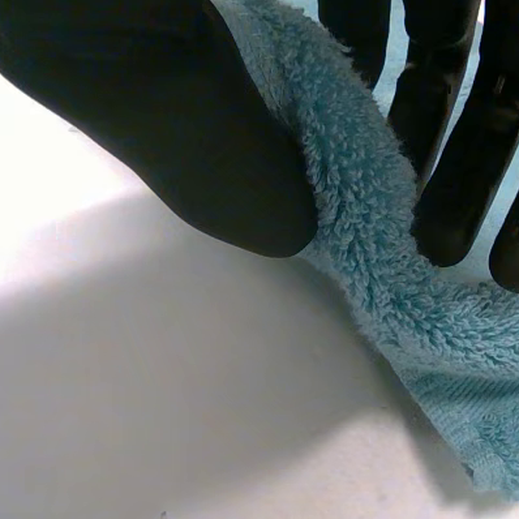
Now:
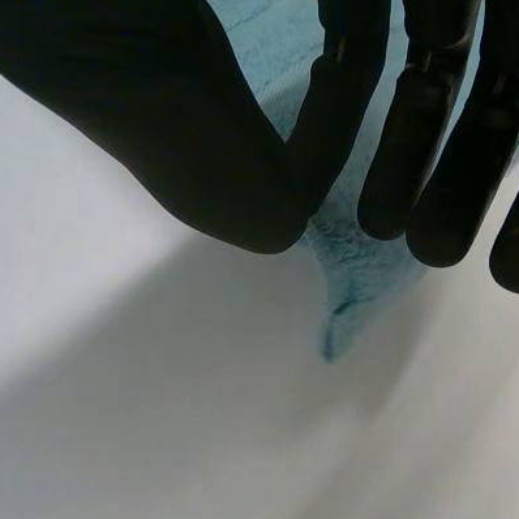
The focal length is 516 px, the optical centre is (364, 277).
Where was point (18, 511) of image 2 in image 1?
out of view
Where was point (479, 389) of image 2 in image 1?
out of view
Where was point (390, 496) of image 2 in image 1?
out of view
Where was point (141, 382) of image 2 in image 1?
out of view
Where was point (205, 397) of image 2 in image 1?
out of view
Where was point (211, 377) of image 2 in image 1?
out of view
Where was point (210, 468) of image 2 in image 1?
out of view
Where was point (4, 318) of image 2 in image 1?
out of view
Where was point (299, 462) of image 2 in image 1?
out of view
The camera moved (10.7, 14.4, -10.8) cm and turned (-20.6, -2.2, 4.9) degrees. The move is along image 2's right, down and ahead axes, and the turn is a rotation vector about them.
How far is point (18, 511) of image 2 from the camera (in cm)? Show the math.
Match in image 1: out of view, so can't triangulate
Depth ≈ 17.0 cm
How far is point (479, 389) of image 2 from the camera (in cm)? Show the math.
Match in image 1: out of view, so can't triangulate
Depth ≈ 26.1 cm
